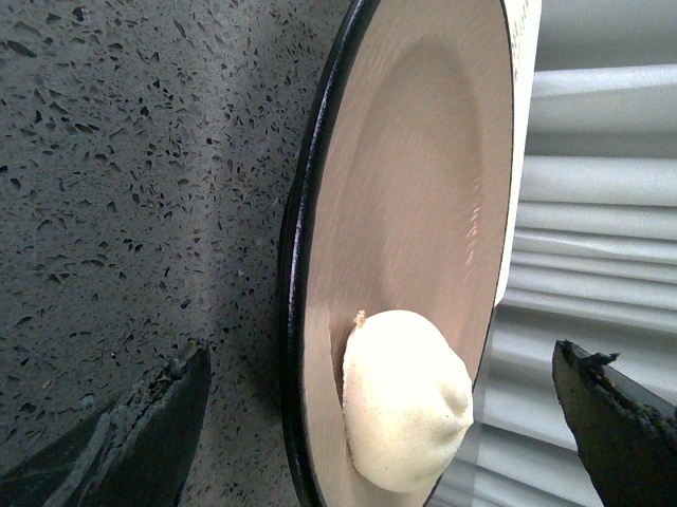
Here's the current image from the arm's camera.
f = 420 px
Prompt: Which is closer to the end-of-arm tool, the plate near 413,180 or the bun near 407,396?
Response: the bun

